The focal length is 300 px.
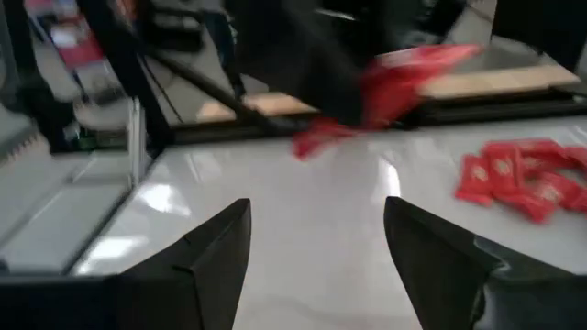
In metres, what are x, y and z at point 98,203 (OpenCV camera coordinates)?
(-0.313, 0.064, 0.473)

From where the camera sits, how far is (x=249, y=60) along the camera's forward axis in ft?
0.477

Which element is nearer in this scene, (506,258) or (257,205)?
(506,258)

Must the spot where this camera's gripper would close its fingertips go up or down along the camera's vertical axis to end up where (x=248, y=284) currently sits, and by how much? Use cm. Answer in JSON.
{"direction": "down", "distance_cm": 11.0}

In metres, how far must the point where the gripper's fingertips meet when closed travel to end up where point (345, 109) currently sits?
0.040

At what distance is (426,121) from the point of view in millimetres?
481

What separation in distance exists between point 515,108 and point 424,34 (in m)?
0.371

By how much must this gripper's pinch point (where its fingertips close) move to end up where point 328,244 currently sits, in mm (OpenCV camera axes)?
(30, 73, 231)

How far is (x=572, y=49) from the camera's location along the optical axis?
1.943 metres

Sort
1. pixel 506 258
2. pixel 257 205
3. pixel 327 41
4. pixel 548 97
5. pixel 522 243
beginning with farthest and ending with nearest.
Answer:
1. pixel 548 97
2. pixel 257 205
3. pixel 522 243
4. pixel 327 41
5. pixel 506 258

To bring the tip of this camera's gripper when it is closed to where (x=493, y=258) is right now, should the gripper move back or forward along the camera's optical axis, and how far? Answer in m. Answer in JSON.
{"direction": "back", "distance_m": 0.044}

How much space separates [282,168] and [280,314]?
0.228 metres

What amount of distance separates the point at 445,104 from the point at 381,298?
0.359 meters

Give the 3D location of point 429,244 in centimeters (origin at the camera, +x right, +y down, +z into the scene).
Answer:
(3.6, 2.1, 7.8)

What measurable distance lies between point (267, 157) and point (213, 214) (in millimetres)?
134

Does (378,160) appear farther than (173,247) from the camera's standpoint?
Yes

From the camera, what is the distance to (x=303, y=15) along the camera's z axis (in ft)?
0.384

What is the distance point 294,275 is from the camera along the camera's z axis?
0.316m

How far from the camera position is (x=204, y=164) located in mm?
510

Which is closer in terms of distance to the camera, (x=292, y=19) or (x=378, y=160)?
(x=292, y=19)

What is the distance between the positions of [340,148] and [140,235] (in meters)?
0.320

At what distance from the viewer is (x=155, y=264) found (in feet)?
0.197

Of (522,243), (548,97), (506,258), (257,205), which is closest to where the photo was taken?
(506,258)

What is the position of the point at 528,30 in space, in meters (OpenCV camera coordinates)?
(1.785, -1.013, 2.228)

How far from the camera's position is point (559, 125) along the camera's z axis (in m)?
0.425

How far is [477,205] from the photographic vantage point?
34.6 cm

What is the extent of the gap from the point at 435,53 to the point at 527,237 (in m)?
0.310
